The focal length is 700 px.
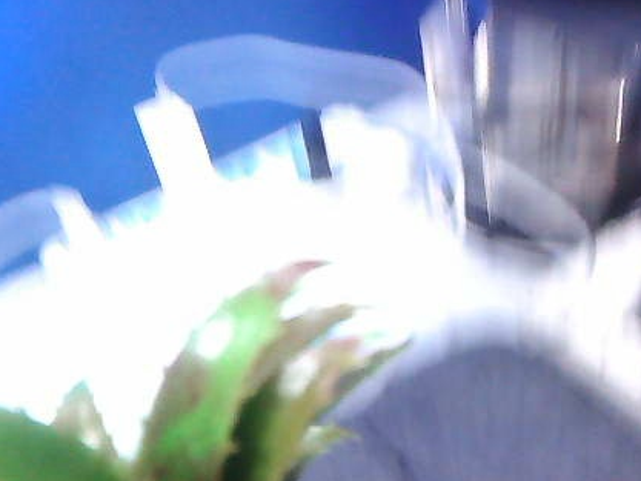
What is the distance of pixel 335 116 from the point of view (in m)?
0.622

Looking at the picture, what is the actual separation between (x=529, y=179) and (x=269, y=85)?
237 millimetres

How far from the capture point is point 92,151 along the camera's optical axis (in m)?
0.519

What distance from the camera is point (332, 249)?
510 millimetres

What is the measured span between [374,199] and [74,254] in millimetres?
225

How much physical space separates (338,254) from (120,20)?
9.01 inches

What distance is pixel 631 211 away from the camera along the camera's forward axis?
433 millimetres

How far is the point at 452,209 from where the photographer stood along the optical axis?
500mm

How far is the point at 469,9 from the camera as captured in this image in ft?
2.079

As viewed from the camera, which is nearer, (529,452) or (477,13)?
(529,452)

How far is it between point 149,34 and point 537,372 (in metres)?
0.349

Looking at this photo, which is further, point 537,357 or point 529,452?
point 537,357

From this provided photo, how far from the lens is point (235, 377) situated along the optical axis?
8.9 centimetres

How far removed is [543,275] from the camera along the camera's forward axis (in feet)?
1.434

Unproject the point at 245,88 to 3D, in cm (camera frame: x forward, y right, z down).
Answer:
(56.5, -6.1, -12.4)

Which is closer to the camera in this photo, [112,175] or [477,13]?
[112,175]

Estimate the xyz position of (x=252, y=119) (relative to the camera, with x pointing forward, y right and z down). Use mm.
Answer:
(580, -56, -101)

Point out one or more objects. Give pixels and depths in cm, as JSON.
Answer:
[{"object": "gray bag", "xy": [543, 457], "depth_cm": 33.3}]
